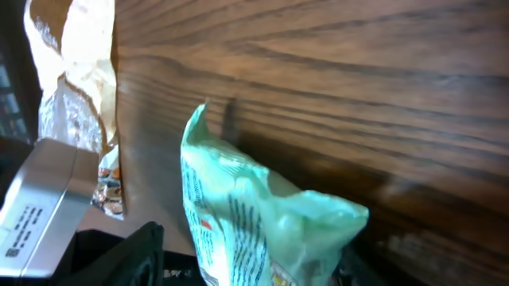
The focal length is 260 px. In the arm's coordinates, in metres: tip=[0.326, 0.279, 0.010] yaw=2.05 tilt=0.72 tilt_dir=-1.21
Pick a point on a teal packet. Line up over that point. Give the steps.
Teal packet: pixel (273, 230)
Going straight down, the gripper lands at: (251, 236)
Gap right in the image ≈ 0.015 m
Gap up in the image ≈ 0.015 m
Image right, in the arm's axes = (cos(yaw), sin(yaw)) = (cos(2.05), sin(2.05)) = (-0.461, 0.887)
Image up, in the arm's axes = (-sin(yaw), cos(yaw)) = (-0.887, -0.461)
Move = gap right · image right + gap up · image up = 0.015 · (-0.461, 0.887) + 0.015 · (-0.887, -0.461) = (-0.020, 0.006) m
Target = tip + move = (0.326, 0.279) + (-0.020, 0.006) = (0.306, 0.285) m
Length of the move = √((-0.020)² + 0.006²) = 0.021 m
Lined up already (within 0.02 m)? 0.021 ≥ 0.02, so no
